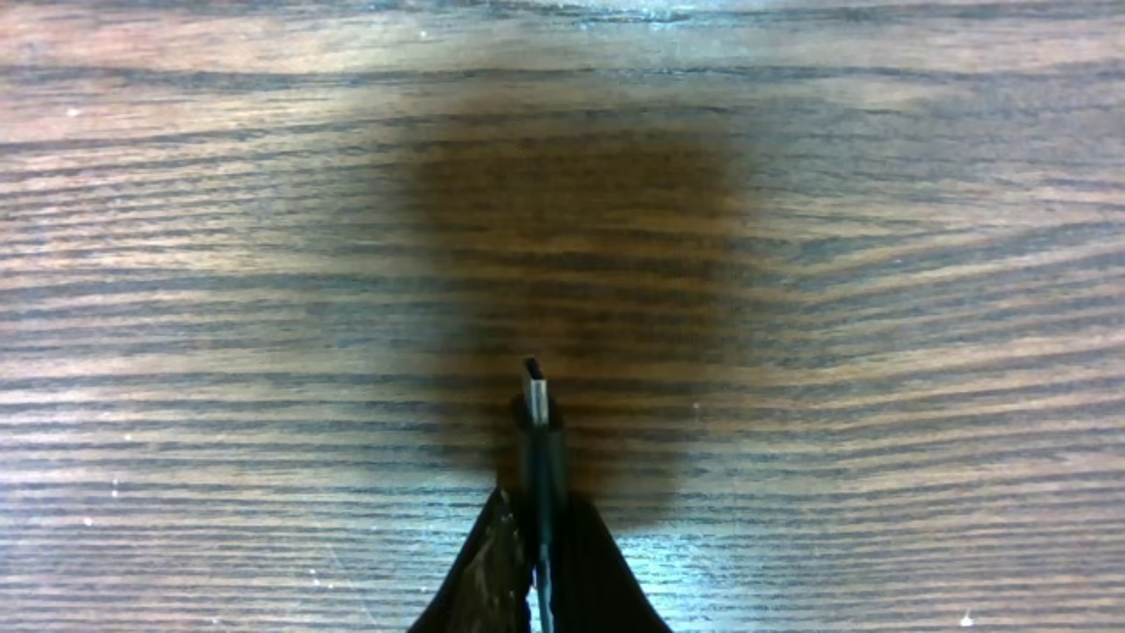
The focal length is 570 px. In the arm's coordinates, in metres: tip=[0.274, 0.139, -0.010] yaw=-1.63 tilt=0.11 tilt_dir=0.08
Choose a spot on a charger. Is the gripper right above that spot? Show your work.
Charger: pixel (540, 463)
Spot straight below the gripper: (556, 509)
Offset right in the picture ≈ -0.002 m
Offset up in the picture ≈ 0.013 m
Picture right, in the arm's axes = (cos(yaw), sin(yaw)) = (cos(-1.63), sin(-1.63)) = (-0.059, -0.998)
Picture up, in the arm's axes = (-sin(yaw), cos(yaw)) = (0.998, -0.059)
Move = offset right × picture right + offset up × picture up = -0.002 × (-0.059, -0.998) + 0.013 × (0.998, -0.059) = (0.013, 0.001) m
New position = tip + move = (0.274, 0.139) + (0.013, 0.001) = (0.287, 0.140) m
Length of the move = √(0.013² + 0.001²) = 0.013 m
Lined up (within 0.02 m)? 0.013 < 0.02, so yes
